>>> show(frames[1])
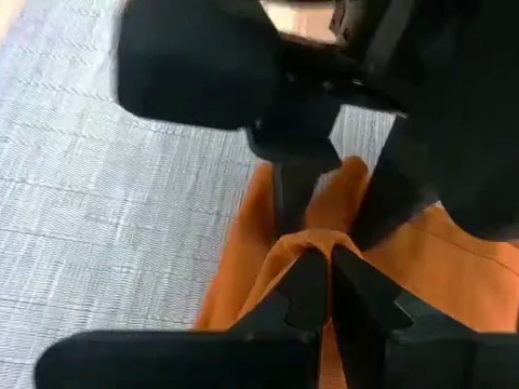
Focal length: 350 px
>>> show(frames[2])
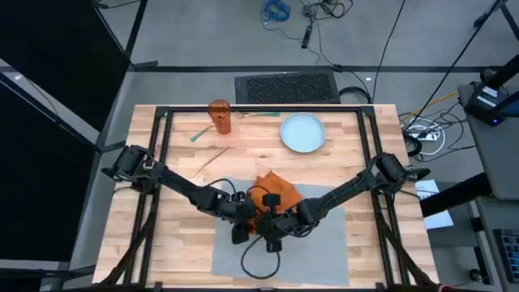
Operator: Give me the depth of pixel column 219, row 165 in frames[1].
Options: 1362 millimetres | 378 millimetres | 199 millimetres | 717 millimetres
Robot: 199 millimetres
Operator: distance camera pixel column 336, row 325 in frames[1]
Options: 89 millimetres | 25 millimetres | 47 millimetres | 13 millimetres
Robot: 89 millimetres
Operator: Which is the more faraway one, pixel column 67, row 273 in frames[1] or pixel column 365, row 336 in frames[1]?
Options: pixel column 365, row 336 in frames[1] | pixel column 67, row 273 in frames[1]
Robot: pixel column 67, row 273 in frames[1]
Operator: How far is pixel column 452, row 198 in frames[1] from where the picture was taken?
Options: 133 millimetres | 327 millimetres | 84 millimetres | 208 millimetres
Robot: 84 millimetres
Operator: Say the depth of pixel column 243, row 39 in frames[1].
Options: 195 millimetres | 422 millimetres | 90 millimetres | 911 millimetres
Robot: 90 millimetres
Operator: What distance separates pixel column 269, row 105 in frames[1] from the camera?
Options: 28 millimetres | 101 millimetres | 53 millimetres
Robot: 101 millimetres
